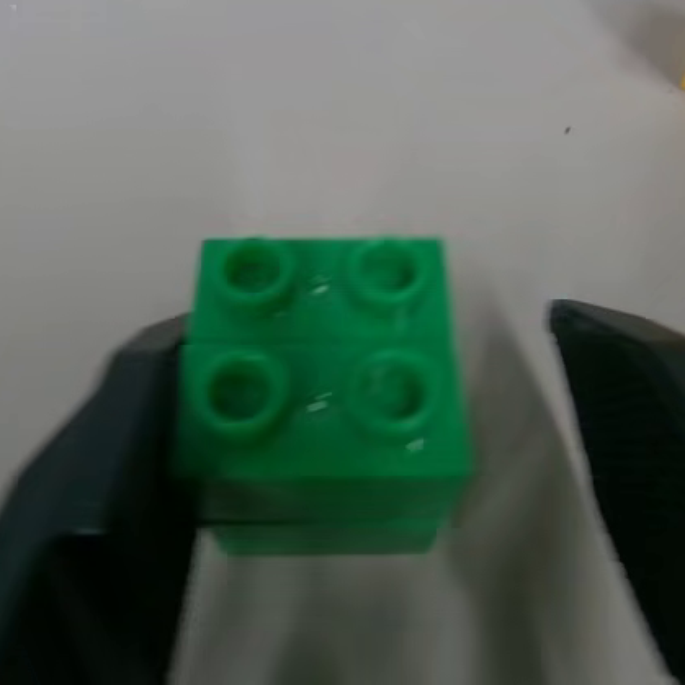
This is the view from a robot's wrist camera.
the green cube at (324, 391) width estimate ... 3 centimetres
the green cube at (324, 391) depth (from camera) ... 7 centimetres
